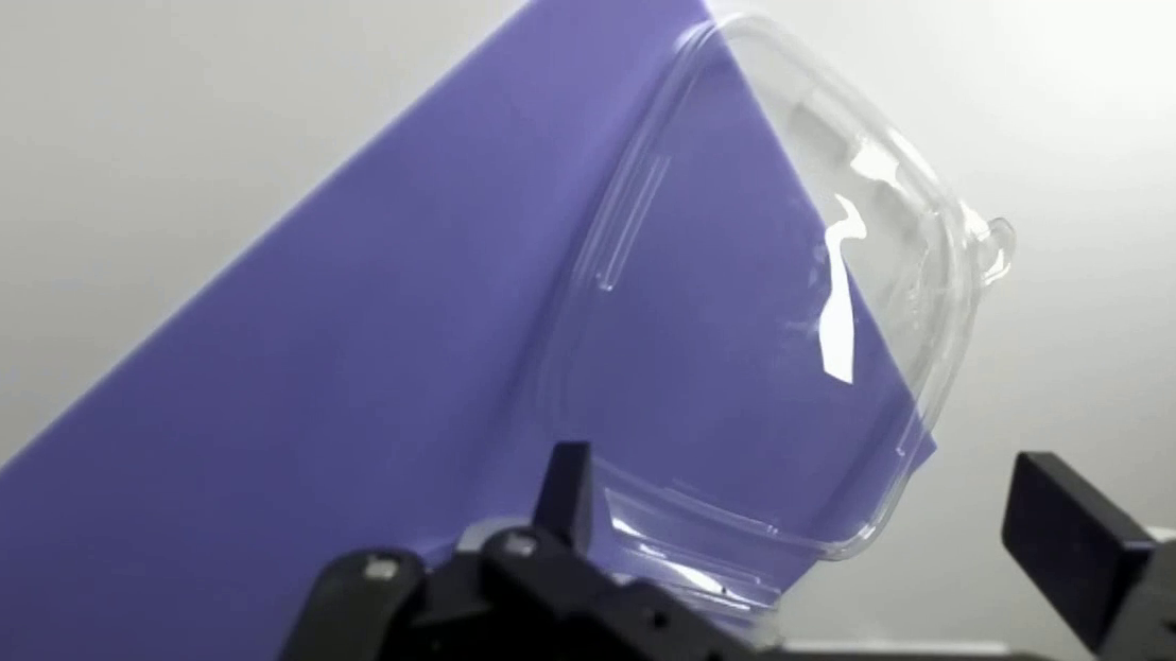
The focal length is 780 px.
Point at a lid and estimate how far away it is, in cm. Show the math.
Pixel: (789, 263)
Endpoints: (648, 556), (875, 113)
Apparent size = √((875 - 648)² + (556 - 113)²) = 498 px
Actual size ≈ 17.9 cm
Depth = focal length · actual size / apparent size = 780 · 17.9 / 498 = 28.0 cm
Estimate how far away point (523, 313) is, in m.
0.229
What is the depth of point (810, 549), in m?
0.351
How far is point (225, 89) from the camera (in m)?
0.170
